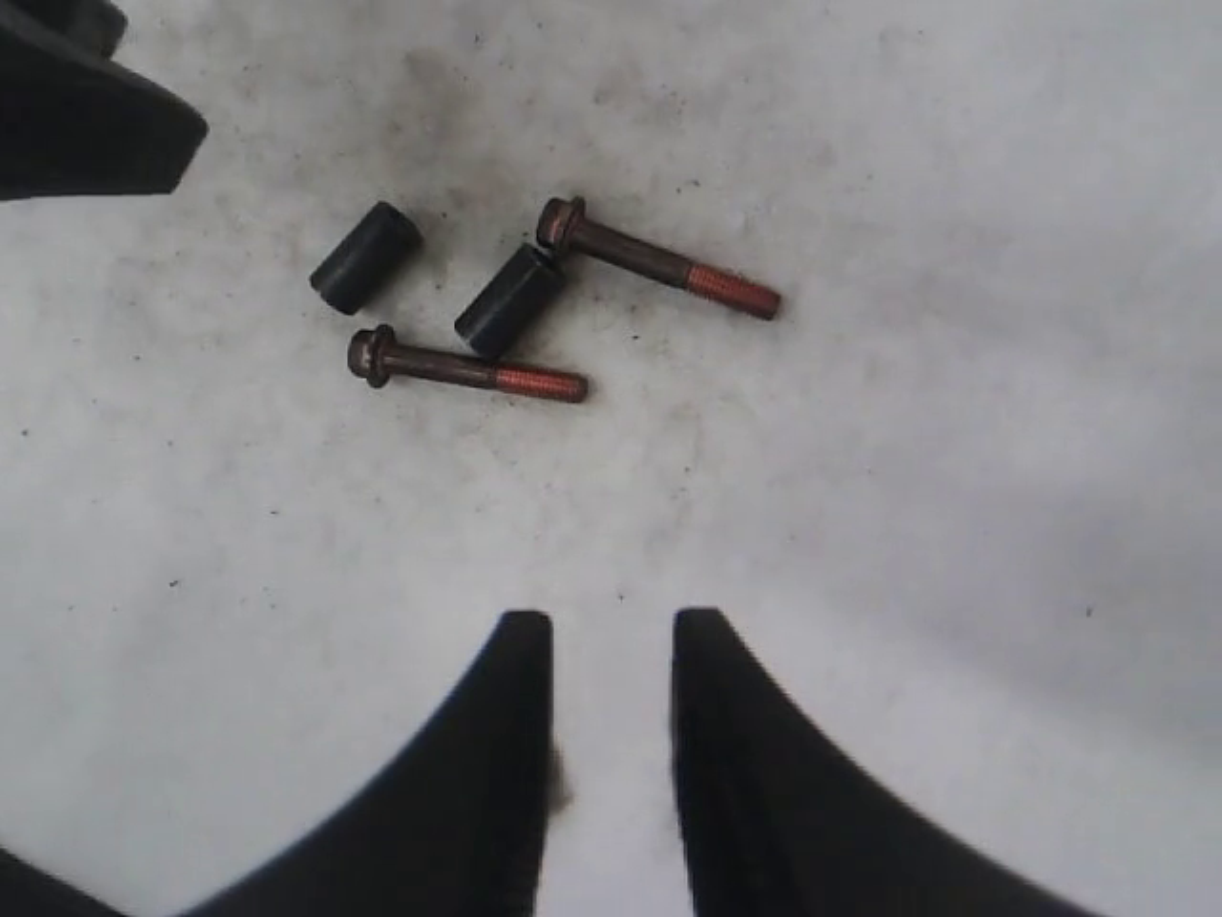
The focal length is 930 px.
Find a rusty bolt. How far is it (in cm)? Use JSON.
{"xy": [566, 230], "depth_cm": 27.2}
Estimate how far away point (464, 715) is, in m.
0.088
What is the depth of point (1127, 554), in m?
0.257
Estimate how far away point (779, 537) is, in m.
0.278
